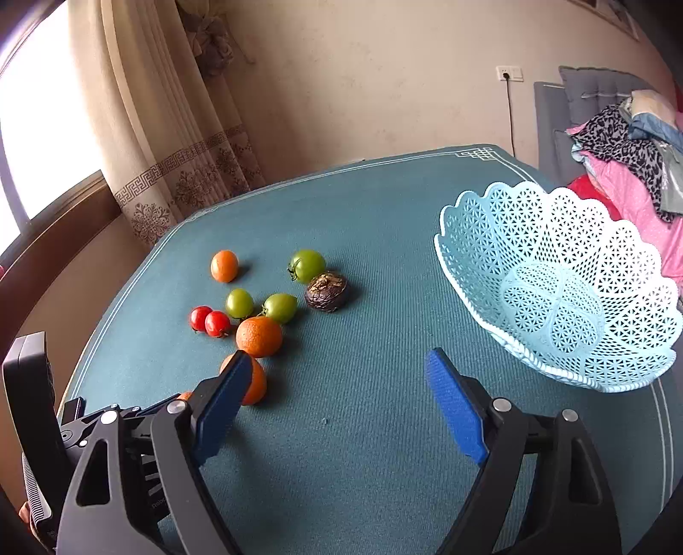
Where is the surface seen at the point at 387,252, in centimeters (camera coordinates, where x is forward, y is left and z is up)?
(27.2, -5.1, 3.1)

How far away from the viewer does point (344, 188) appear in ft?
1.414

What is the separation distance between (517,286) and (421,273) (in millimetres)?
89

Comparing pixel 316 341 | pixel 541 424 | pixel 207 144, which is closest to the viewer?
pixel 541 424

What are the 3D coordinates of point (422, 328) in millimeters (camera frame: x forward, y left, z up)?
(192, -64, -35)

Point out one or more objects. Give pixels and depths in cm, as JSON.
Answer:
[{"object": "pale blue lattice plastic basket", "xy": [555, 239], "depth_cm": 18.9}]

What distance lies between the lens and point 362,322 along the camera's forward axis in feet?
0.702

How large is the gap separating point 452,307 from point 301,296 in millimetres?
142

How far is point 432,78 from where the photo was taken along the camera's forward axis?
100.2cm

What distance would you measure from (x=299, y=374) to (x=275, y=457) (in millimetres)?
68

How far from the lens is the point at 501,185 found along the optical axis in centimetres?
20.2

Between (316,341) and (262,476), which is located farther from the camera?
(316,341)

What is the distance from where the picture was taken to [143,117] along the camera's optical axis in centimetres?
53.1

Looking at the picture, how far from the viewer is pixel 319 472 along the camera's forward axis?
13.4cm

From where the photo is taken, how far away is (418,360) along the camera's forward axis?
0.174m

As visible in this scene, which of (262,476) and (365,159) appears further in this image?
(365,159)

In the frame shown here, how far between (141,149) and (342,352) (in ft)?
2.785

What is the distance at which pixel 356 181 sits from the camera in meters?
0.440
